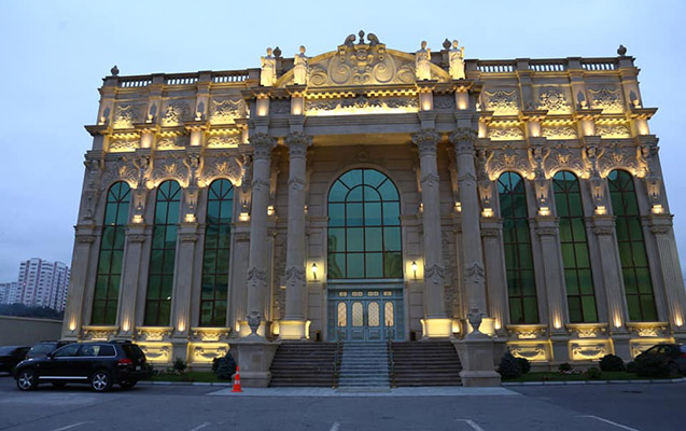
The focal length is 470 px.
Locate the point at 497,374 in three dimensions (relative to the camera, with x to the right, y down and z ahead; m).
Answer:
(5.99, 6.18, 18.39)

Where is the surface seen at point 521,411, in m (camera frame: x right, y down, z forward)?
(4.40, 4.81, 11.64)

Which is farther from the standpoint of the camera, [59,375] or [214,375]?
[214,375]

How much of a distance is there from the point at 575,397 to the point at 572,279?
12.8 m

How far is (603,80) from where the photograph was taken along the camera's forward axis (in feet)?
93.7

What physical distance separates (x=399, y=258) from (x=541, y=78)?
14084 mm

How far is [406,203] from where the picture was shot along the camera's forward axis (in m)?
27.8

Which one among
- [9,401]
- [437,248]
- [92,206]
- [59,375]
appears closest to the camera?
[9,401]

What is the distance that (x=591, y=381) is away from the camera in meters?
18.4

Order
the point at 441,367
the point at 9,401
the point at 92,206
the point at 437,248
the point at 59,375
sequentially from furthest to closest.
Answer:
the point at 92,206 > the point at 437,248 > the point at 441,367 > the point at 59,375 > the point at 9,401

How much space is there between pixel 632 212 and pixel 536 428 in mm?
21508

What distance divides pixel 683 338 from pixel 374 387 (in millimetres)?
17063

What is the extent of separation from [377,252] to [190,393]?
13.8 metres

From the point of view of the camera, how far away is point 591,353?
24266 mm

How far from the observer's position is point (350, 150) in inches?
1131

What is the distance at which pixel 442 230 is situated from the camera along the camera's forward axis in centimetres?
2695

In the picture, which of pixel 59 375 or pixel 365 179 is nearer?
pixel 59 375

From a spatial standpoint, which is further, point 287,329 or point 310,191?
point 310,191

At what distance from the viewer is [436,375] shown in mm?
18984

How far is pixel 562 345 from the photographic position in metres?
24.2

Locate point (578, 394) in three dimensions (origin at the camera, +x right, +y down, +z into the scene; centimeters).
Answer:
(744, 566, 1492)

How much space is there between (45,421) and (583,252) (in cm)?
2536

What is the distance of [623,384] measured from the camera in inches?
711
